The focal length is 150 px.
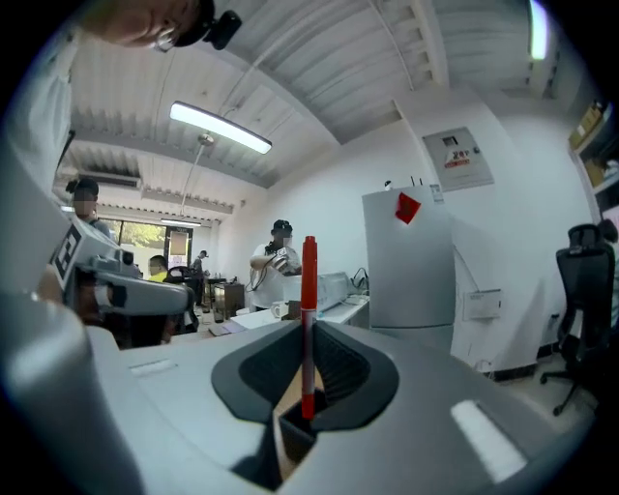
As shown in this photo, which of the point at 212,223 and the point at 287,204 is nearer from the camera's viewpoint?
the point at 287,204

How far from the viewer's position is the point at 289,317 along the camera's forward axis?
23.41 inches

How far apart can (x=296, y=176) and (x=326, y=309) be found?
7.040ft

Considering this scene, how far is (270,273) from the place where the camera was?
1.205 meters

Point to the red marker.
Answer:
(308,291)

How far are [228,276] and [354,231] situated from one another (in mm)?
3632

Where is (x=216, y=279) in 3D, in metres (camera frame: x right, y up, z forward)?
(-2.583, -0.879, 3.522)

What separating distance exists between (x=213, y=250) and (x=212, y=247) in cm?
13.6

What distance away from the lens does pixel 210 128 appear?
42.18 inches

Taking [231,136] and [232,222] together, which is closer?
[231,136]

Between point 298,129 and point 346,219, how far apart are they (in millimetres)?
1421

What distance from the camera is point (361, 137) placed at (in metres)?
1.599

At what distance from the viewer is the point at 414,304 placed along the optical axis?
0.688 m

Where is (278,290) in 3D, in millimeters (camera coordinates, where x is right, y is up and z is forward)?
(-280, -365, 1195)

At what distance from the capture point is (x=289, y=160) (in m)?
2.265

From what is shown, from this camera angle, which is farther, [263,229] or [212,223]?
[212,223]

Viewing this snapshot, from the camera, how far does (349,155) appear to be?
1.698 metres

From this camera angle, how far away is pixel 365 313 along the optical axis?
1354mm
